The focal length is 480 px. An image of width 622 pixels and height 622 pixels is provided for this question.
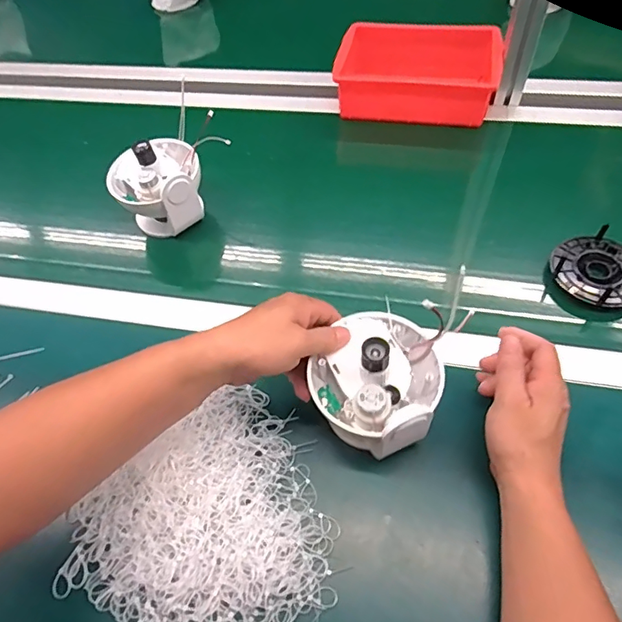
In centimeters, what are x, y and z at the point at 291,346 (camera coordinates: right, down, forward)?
(-1.7, 3.0, 40.1)

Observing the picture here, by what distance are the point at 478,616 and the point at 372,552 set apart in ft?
0.308

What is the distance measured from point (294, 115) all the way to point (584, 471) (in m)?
0.691

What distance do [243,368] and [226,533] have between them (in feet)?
0.469

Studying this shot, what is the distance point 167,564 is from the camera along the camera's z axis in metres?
0.396

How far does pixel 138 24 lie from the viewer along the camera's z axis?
5.001 ft

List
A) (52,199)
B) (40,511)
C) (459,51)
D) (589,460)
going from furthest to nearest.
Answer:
(52,199), (459,51), (589,460), (40,511)

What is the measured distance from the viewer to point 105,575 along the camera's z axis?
0.410 meters

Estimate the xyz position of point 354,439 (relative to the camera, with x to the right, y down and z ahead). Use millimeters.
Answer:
(43, 125, 466)

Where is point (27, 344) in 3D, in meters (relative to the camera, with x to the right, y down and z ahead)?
(-0.335, 0.040, 0.565)

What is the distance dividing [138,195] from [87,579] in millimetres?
421

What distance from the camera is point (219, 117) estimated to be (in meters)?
0.800

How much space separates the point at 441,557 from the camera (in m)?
0.406

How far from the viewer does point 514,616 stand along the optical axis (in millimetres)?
347

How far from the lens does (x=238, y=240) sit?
67.8 centimetres

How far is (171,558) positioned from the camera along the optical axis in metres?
0.399

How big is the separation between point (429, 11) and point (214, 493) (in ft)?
3.908

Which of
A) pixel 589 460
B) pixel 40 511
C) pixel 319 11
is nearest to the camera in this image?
pixel 40 511

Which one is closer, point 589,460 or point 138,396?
point 138,396

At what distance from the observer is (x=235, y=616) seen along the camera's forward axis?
0.385 metres

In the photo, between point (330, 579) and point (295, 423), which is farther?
point (295, 423)

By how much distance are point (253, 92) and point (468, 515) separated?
754 mm

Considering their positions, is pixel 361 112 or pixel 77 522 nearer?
pixel 77 522
